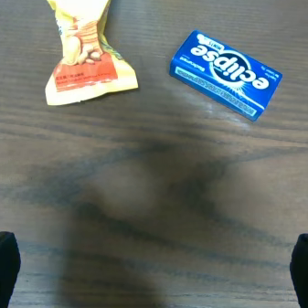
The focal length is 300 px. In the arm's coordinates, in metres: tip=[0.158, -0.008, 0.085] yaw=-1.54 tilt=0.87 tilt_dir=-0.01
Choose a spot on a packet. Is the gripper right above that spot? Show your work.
Packet: at (82, 43)
Going straight down, the gripper lands at: (143, 260)
Offset right in the picture ≈ -0.047 m
Offset up in the picture ≈ 0.143 m
Picture right, in the arm's axes = (cos(yaw), sin(yaw)) = (cos(-1.54), sin(-1.54)) = (0.031, -1.000)
Picture up, in the arm's axes = (-sin(yaw), cos(yaw)) = (1.000, 0.031)
Move = offset right × picture right + offset up × picture up = -0.047 × (0.031, -1.000) + 0.143 × (1.000, 0.031) = (0.142, 0.051) m
Goal = tip + move = (0.158, -0.008) + (0.142, 0.051) = (0.300, 0.043) m
Length of the move = √(0.142² + 0.051²) = 0.151 m
Lined up (within 0.02 m)? 0.151 ≥ 0.02, so no
